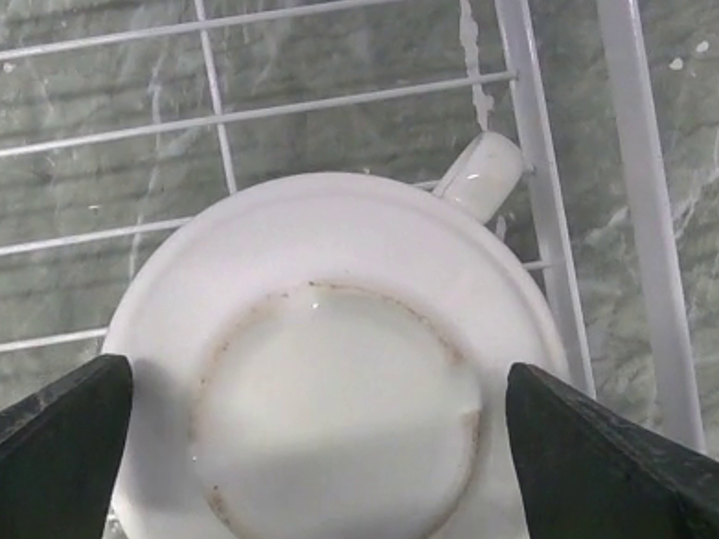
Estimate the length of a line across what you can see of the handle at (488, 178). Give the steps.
True size ≈ 1.4 cm
Endpoints: (458, 157), (508, 192)
Size in the image = √((508 - 458)² + (192 - 157)²) = 61 px
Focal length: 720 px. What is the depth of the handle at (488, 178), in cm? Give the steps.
Distance = focal length × true size / size in the image = 720 × 1.4 / 61 = 16.5 cm
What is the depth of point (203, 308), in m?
0.149
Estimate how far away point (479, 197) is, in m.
0.165
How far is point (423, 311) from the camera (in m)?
0.150
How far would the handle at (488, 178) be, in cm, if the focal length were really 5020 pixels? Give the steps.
Distance = focal length × true size / size in the image = 5020 × 1.4 / 61 = 115.2 cm
